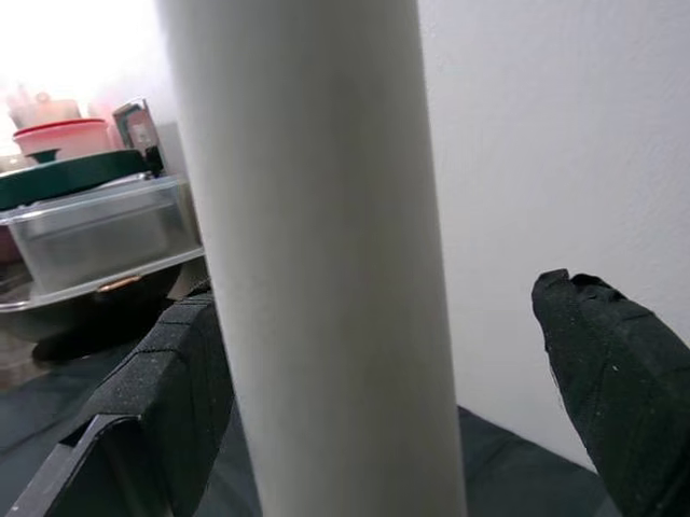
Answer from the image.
the point at (26, 135) depth from viewpoint: 93.6 centimetres
viewer distance to the point at (520, 438): 35.9 centimetres
the point at (565, 78) depth from viewpoint: 27.3 centimetres
the point at (273, 435) depth value: 6.7 centimetres
